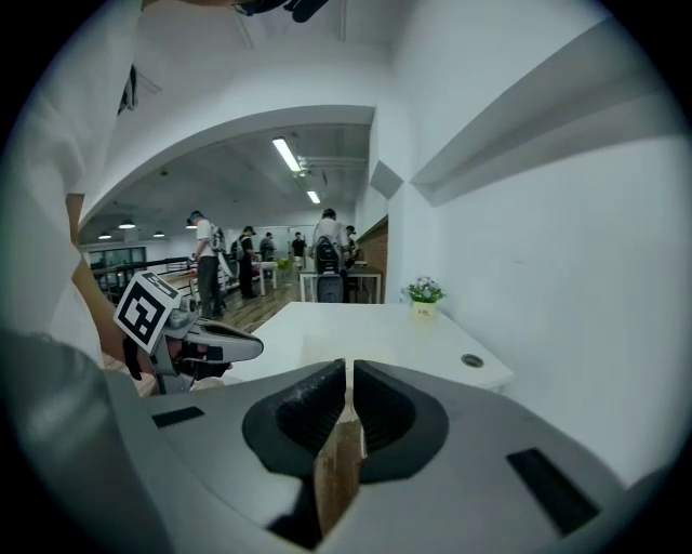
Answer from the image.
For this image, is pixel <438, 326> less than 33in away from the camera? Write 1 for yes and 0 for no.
1

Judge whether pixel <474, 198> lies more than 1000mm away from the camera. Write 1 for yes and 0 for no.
0

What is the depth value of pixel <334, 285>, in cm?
I'd estimate 205.8cm.

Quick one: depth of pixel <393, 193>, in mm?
Somewhere near 1137mm.

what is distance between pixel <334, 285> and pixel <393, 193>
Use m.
Around 1.283m, point to point.

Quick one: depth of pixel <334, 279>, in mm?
2053mm, roughly.

